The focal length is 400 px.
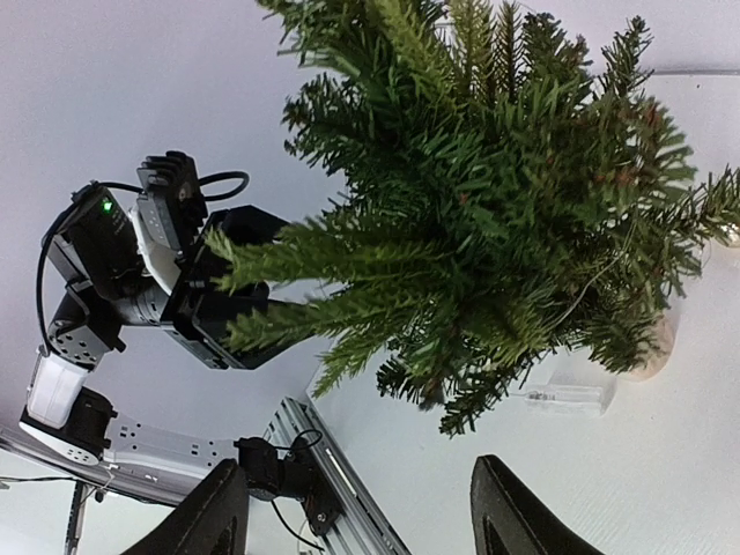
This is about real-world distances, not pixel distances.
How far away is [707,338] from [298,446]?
2.075ft

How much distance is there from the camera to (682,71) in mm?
360

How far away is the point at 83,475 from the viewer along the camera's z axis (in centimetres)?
58.2

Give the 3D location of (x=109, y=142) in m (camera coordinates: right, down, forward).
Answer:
(-0.395, -0.212, 0.512)

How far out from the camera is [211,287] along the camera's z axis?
0.23 meters

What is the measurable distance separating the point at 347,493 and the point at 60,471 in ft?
1.86

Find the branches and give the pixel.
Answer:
(496, 197)

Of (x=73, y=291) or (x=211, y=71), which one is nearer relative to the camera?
(x=73, y=291)

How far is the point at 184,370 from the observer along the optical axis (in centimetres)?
67.0

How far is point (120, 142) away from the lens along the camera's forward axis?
521 millimetres

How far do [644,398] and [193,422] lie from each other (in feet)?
2.44

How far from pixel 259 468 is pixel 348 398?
0.651 feet

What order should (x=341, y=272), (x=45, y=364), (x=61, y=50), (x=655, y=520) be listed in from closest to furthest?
(x=341, y=272)
(x=655, y=520)
(x=45, y=364)
(x=61, y=50)

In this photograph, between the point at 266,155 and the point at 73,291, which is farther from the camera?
the point at 266,155

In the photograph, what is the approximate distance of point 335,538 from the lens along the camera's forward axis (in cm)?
51.1

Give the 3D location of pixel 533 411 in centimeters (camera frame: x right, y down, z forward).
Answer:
(18.4, 14.2, 38.3)

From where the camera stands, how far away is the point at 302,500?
59.4 centimetres

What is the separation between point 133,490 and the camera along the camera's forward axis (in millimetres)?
638
